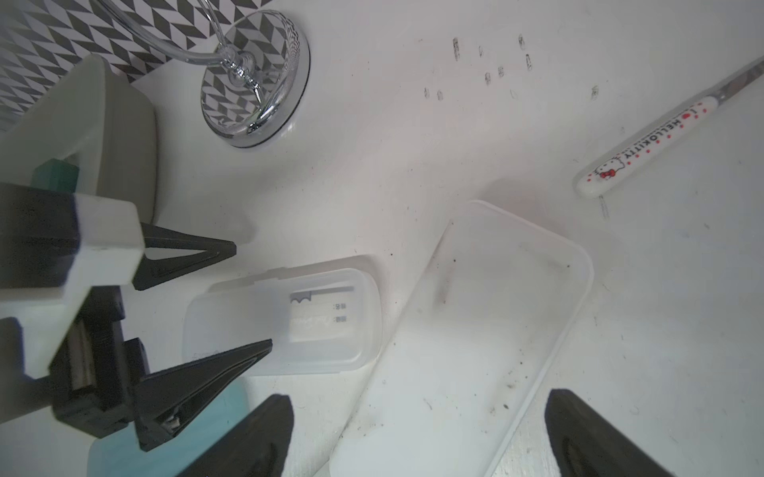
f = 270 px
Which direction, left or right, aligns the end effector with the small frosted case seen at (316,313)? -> left
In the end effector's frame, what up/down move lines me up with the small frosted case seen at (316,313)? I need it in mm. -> 69 down
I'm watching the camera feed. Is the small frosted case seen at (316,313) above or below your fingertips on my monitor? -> above
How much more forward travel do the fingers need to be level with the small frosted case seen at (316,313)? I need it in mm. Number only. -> 124
